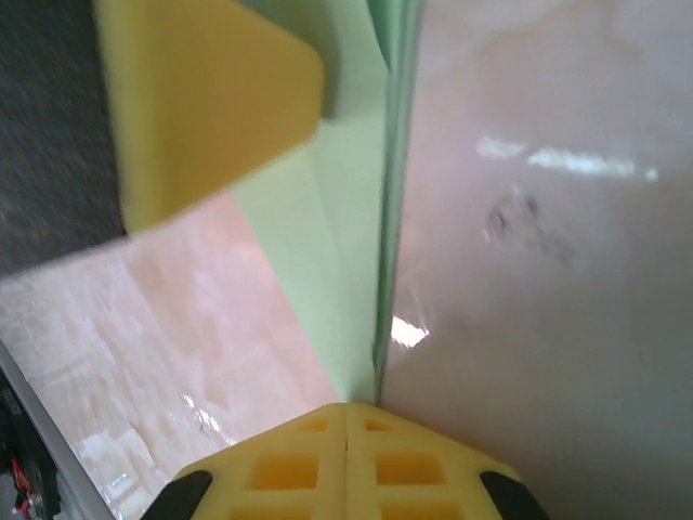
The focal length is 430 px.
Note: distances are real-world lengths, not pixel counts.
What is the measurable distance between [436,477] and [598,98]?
6.0cm

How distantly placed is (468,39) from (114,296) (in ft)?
0.554

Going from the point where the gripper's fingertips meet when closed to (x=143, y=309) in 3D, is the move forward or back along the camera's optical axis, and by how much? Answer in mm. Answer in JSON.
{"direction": "forward", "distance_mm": 66}

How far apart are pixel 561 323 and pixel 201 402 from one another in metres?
0.118

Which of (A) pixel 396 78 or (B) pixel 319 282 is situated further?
(B) pixel 319 282

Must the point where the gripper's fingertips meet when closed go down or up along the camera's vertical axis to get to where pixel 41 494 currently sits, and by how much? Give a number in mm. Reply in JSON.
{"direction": "down", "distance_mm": 143}

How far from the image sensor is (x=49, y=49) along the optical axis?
3.8cm

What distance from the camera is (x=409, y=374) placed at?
81mm

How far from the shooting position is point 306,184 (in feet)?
0.295

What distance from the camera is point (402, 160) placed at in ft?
0.242

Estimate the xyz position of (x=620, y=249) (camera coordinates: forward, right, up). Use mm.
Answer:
(54, 35, 2)

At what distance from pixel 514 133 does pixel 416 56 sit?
0.070 ft

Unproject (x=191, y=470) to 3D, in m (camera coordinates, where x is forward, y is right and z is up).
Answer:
(0.064, -0.024, -0.031)

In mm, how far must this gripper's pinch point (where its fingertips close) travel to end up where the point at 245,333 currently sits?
40

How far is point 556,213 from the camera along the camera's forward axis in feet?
0.193

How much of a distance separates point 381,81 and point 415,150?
1.4 cm

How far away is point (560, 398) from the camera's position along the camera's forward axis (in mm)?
63

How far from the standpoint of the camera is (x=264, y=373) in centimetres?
11.3

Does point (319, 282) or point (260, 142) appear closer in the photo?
point (260, 142)

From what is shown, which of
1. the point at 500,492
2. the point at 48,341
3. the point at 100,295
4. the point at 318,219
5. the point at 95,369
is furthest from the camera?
the point at 48,341

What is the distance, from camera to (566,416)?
0.063m

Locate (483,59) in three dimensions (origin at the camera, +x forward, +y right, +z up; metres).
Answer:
(0.062, 0.020, 0.030)

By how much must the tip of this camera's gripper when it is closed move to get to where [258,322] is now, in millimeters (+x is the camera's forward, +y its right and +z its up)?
(18, -24, 20)

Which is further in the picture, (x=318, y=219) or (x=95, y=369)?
(x=95, y=369)

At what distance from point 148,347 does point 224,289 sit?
65 mm

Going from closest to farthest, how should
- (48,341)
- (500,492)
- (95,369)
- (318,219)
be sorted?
(500,492)
(318,219)
(95,369)
(48,341)

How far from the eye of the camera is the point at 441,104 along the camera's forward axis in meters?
0.067
